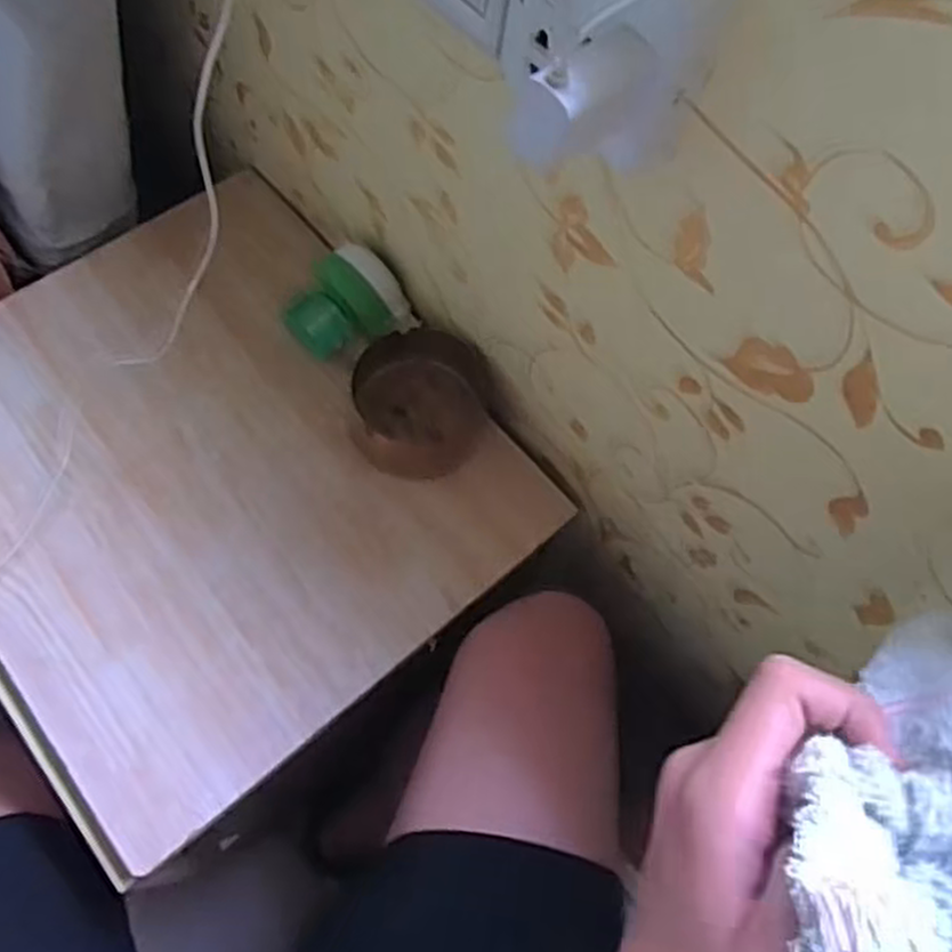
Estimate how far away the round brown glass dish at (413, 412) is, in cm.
60.5
